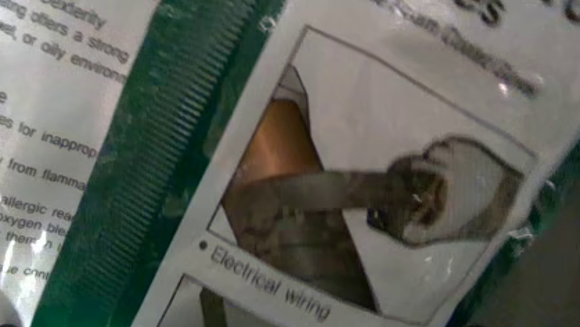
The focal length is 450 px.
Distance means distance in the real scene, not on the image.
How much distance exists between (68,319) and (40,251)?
0.56 inches

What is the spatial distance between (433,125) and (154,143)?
0.049m

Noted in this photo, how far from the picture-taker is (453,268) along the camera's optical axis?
8.6 cm

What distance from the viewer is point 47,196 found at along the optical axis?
0.258 feet

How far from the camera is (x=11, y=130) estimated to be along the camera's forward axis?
76 mm

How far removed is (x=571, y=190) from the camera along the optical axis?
94 mm

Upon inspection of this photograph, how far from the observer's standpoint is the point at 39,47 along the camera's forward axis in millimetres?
75

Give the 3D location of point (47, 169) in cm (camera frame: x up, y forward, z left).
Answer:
(-0.1, 7.8, 4.4)

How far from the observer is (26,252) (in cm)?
8.0

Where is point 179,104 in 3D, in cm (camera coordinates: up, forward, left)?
(1.0, 7.7, 1.9)

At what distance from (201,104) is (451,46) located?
4.4 cm

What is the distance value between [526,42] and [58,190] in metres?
0.087

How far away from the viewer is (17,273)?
8.0 centimetres

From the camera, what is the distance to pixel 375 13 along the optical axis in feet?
0.255

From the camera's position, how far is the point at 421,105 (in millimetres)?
81

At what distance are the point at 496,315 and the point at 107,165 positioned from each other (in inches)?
3.32

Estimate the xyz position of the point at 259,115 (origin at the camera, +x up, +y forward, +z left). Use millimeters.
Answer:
(8, 77, 5)
